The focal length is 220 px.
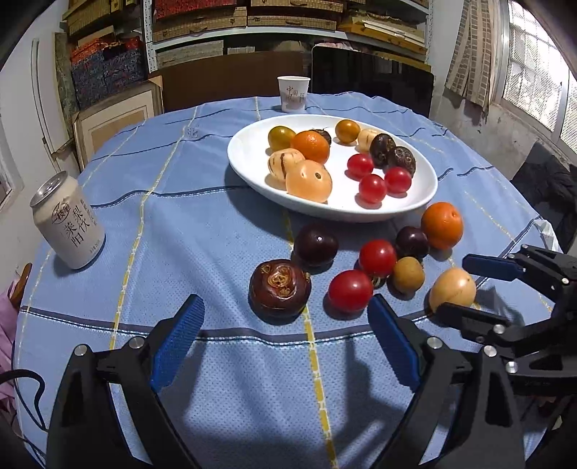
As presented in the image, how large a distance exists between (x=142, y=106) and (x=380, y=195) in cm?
131.4

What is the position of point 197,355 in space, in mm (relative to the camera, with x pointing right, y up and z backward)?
(-58, -77, -123)

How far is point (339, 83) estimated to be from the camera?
1.067m

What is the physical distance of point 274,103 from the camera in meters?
0.498

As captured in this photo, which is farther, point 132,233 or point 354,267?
point 132,233

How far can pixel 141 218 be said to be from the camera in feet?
0.670

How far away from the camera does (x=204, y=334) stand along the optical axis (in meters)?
0.134

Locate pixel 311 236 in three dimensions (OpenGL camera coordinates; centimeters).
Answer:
(1.9, 0.1, -16.4)

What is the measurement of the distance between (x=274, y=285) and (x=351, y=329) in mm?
61

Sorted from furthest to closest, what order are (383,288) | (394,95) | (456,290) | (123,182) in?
(394,95), (123,182), (383,288), (456,290)

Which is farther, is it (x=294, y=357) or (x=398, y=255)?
(x=398, y=255)

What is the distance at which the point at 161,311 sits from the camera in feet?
0.464

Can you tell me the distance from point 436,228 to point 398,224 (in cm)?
4.6

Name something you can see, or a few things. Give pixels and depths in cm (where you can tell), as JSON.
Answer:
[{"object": "brown water chestnut", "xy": [280, 288]}, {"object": "dark fruit", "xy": [322, 133]}, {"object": "blue-clothed desk", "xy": [202, 230], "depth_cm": 19.5}, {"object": "white plate", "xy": [249, 158], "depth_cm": 25.5}]

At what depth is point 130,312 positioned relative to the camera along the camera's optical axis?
0.452ft

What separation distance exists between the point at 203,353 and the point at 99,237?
0.168m

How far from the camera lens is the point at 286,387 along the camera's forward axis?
0.111 metres

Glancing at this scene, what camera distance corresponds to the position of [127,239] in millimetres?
188
